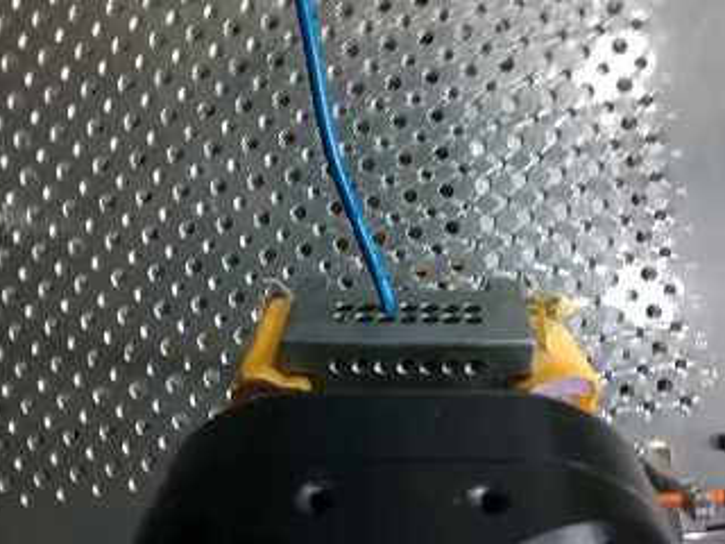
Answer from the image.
Q1. Depth to the spot at column 712, row 85, please. [cm] Roughly is fine.
A1. 35 cm.

Q2. Depth to the spot at column 130, row 189, please. [cm] Roughly is fine.
A2. 37 cm.

Q3. Depth to the spot at column 492, row 266, please. [cm] Roughly is fine.
A3. 36 cm.

Q4. Depth to the spot at column 390, row 150, please. [cm] Roughly is fine.
A4. 36 cm.

Q5. Depth to the spot at column 619, row 427, please. [cm] Roughly is fine.
A5. 36 cm.

Q6. Depth to the spot at column 712, row 520, please. [cm] Roughly is fine.
A6. 35 cm.

